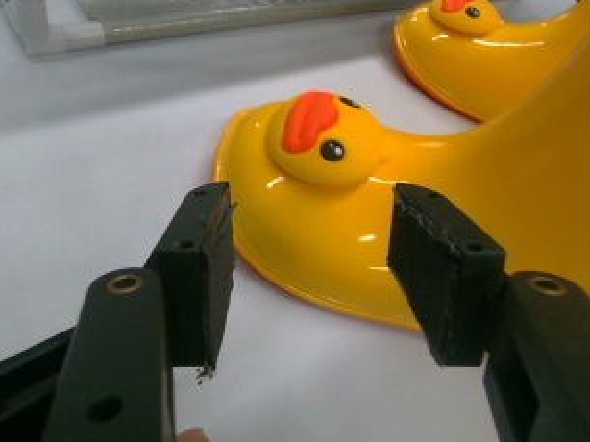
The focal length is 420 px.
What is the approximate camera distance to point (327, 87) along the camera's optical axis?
0.252 metres

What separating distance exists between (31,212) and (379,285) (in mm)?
135

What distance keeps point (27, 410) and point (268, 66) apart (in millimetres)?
218

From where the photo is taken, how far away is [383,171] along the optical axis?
0.167 metres

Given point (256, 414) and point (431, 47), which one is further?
point (431, 47)

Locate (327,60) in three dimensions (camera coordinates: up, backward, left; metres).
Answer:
(0.102, -0.265, -0.021)

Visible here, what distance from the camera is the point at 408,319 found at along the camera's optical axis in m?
0.175

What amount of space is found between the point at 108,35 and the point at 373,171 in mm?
147

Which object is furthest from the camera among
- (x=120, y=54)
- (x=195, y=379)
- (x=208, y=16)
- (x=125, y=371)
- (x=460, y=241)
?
(x=208, y=16)

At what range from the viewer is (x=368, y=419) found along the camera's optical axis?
0.518 feet

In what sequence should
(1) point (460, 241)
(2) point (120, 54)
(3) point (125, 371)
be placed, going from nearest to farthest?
(3) point (125, 371) → (1) point (460, 241) → (2) point (120, 54)

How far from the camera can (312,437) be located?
148 mm

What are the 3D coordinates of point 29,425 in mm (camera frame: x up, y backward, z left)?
(-30, -60, 39)

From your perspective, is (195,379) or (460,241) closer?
(460,241)

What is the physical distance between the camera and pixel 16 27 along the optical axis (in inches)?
7.33

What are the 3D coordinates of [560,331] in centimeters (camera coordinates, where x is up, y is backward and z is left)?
(-1.7, -6.3, -4.0)

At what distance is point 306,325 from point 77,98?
142 millimetres

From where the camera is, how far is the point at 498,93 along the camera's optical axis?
0.910 ft

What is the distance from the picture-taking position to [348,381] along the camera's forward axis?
6.42 inches

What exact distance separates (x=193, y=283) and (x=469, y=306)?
0.054 metres

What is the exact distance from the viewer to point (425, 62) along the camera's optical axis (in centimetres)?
28.4

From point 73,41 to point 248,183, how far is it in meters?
0.115

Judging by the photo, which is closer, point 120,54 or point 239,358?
point 239,358
